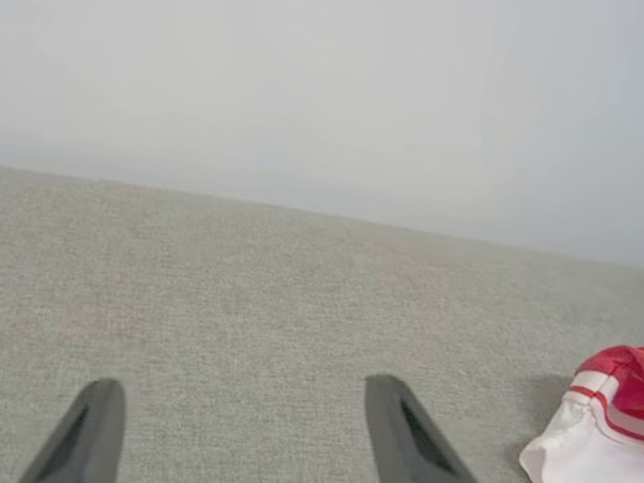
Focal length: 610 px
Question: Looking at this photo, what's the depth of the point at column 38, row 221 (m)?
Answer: approx. 0.358 m

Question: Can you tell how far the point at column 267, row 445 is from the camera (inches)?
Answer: approx. 10.4 in

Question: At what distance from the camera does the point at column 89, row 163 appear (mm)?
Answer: approx. 579 mm

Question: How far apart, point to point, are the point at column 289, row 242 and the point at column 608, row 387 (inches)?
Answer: approx. 7.8 in

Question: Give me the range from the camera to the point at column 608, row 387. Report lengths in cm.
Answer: approx. 30.7 cm

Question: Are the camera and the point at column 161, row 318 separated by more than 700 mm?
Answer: no

